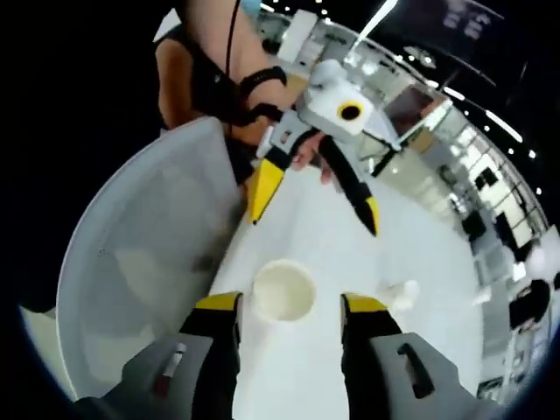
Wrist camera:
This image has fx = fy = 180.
Pick the nearer of point (437, 292) and point (305, 162).
Answer:
point (305, 162)
For point (269, 176) and point (397, 308), which is farther from the camera?
Answer:
point (397, 308)
how far away is point (317, 243) from point (269, 176)
Round it. Say it as you would aloud.
Answer:
twenty-five centimetres
what is distance of point (327, 80) to the camera
Round it. Say it as you would aloud.
Answer:
fifteen centimetres
What is the true 3D distance from point (327, 80) to point (437, 292)? Round it. Say it as you would aloud.
Answer:
sixty-three centimetres
